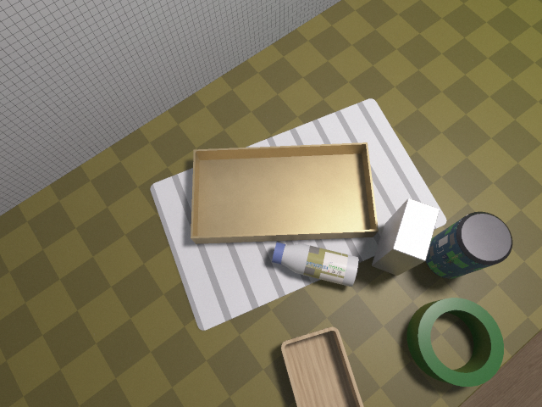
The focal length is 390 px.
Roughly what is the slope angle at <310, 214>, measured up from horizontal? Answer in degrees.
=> 0
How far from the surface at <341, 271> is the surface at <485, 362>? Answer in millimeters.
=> 208
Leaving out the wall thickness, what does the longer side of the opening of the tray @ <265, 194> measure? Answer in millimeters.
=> 264
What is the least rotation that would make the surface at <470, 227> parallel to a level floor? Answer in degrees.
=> 0
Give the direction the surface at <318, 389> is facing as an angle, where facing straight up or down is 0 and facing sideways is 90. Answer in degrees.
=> 0
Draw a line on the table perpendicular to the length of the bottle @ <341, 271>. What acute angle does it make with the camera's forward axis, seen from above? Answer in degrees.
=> 14
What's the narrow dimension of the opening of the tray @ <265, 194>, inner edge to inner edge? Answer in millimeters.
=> 136
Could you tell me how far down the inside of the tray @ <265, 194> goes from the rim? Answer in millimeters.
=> 33
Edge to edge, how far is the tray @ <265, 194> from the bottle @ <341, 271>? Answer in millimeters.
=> 7
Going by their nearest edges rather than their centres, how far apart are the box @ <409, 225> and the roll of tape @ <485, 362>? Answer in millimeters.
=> 53
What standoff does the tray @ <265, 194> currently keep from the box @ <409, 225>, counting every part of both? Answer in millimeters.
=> 10
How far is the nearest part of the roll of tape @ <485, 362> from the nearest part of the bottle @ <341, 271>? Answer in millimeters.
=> 94
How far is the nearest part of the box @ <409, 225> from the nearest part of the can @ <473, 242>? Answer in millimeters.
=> 26
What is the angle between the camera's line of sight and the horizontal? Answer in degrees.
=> 71
